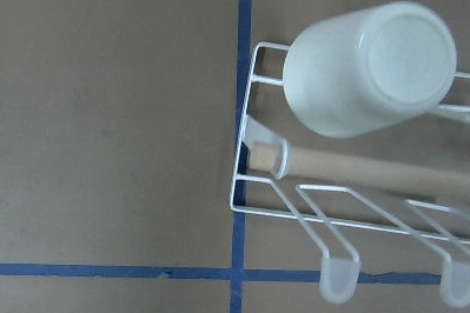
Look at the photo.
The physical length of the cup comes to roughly 10 cm.
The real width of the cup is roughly 6 cm.
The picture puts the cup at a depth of 27 cm.
